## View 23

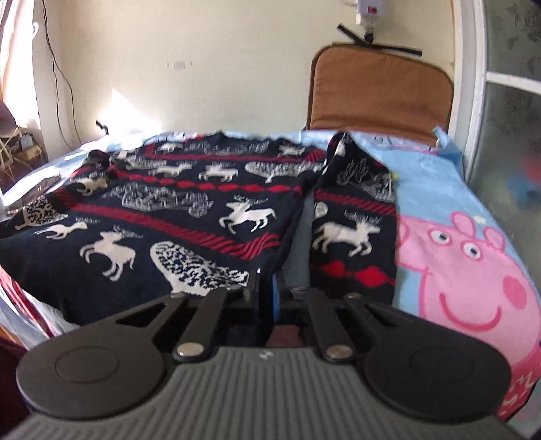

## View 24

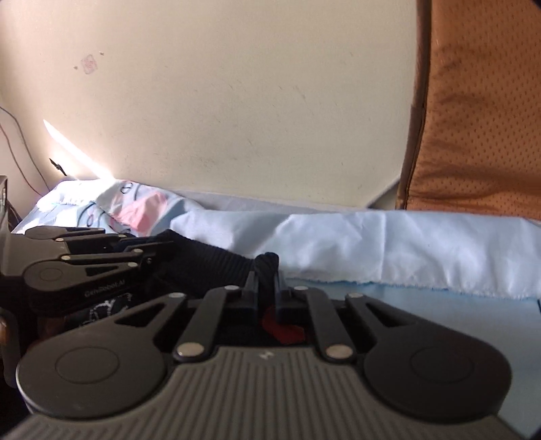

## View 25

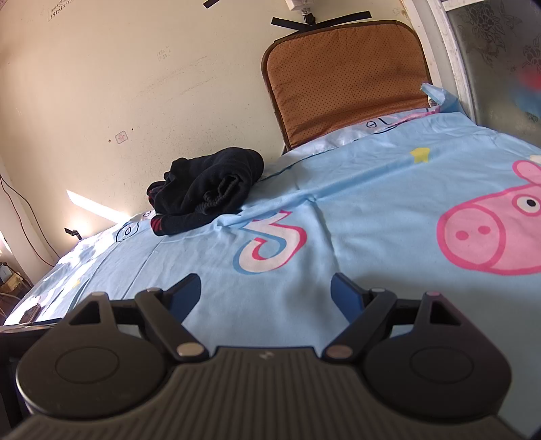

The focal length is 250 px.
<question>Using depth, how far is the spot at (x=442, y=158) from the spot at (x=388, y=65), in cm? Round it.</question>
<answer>21</answer>
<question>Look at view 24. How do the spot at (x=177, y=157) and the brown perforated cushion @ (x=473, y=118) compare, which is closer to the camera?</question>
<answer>brown perforated cushion @ (x=473, y=118)</answer>
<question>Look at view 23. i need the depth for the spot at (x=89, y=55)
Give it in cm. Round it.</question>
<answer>50</answer>
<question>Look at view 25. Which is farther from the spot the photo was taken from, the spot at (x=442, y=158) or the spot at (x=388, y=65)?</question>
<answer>spot at (x=388, y=65)</answer>
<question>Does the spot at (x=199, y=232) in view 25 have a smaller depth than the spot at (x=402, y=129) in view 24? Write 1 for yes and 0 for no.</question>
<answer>0</answer>
